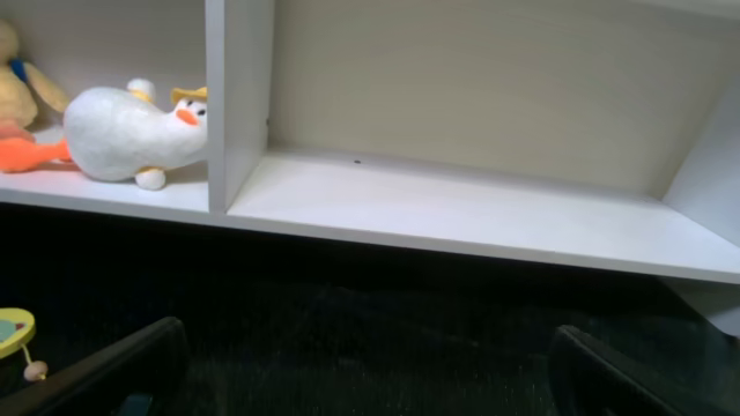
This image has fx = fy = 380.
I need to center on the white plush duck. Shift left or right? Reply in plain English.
Pretty sure it's left.
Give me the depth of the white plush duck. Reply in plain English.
Maybe 31.7cm.
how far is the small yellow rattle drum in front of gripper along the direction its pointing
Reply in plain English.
Roughly 13.8cm ahead of the tips.
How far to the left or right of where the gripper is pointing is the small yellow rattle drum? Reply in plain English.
I'd say 27.3cm left.
